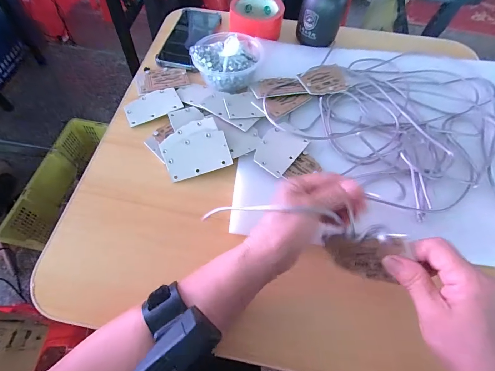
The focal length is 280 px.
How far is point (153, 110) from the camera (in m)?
0.43
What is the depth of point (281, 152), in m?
0.38
